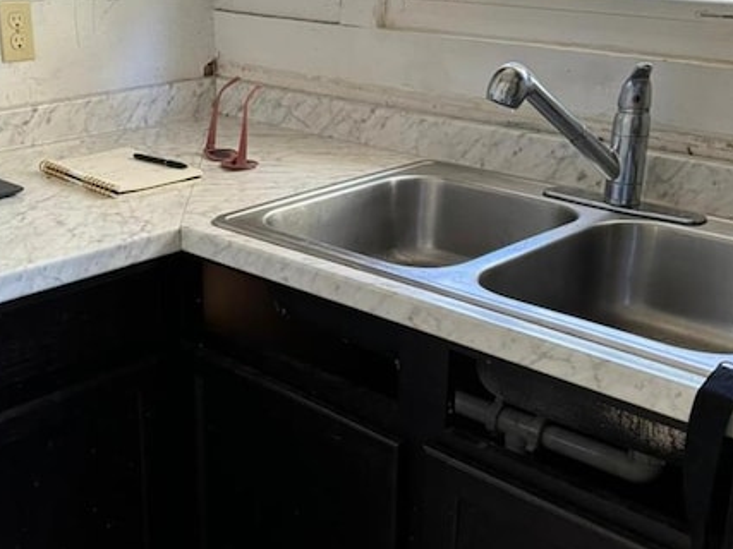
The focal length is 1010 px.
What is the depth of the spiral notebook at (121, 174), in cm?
181.2
